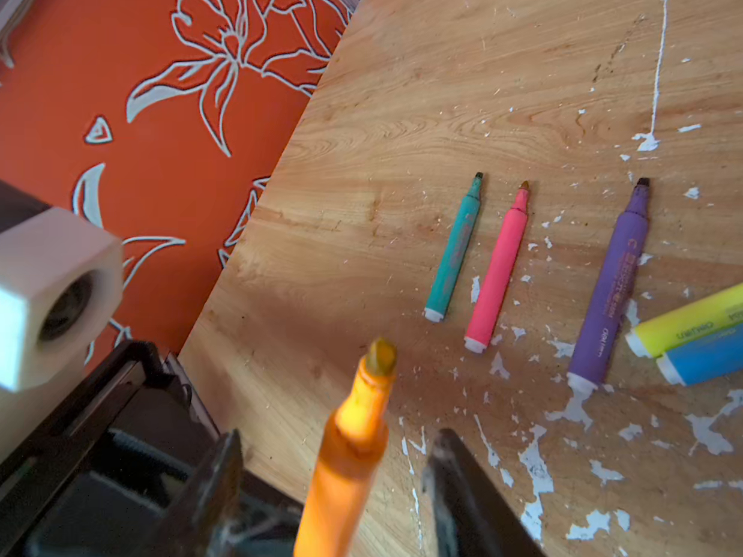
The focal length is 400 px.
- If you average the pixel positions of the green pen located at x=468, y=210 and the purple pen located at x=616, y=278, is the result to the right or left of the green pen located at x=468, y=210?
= right
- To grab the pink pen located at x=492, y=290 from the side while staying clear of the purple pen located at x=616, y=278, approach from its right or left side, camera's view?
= left
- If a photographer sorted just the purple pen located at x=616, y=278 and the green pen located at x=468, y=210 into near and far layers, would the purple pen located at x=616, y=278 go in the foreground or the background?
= the foreground
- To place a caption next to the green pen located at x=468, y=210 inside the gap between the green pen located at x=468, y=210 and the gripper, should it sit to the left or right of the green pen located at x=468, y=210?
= left
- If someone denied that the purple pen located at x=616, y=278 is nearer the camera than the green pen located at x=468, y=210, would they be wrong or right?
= wrong
